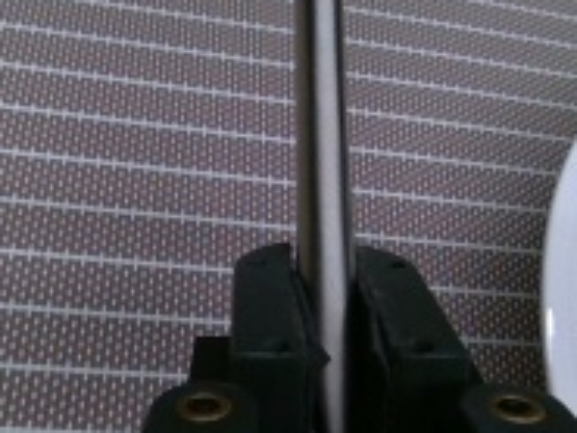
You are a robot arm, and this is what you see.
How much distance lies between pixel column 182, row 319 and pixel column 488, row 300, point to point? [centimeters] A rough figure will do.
Somewhere around 7 centimetres.

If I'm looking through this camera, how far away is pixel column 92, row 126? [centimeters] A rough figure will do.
I'd say 16 centimetres.

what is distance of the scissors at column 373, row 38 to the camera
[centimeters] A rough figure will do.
The camera can't see the scissors from here.

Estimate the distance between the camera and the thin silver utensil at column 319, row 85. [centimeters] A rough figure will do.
9 centimetres from the camera.

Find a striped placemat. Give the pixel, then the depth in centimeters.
column 73, row 179, 16 centimetres

